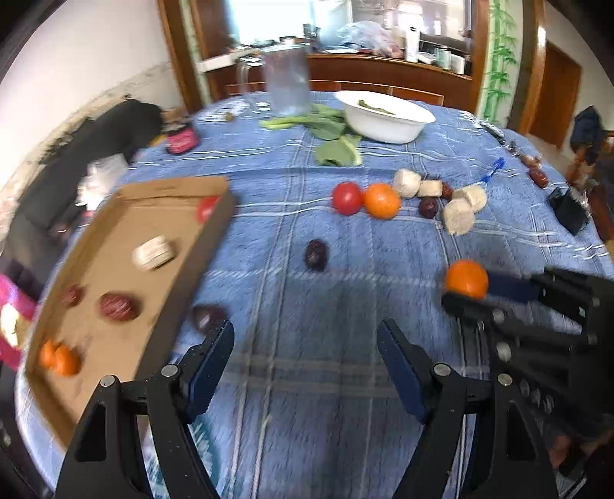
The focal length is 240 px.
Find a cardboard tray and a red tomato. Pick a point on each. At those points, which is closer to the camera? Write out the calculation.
Cardboard tray: at (129, 351), depth: about 14.9 cm
Red tomato: at (346, 194), depth: about 20.5 cm
Depths: 14.9 < 20.5
Closer to the camera: cardboard tray
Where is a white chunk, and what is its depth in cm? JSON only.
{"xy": [406, 180], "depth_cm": 21.3}
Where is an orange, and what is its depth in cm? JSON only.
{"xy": [380, 200], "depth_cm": 19.9}
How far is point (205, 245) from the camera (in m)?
0.19
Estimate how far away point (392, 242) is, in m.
0.20
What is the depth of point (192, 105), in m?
1.11
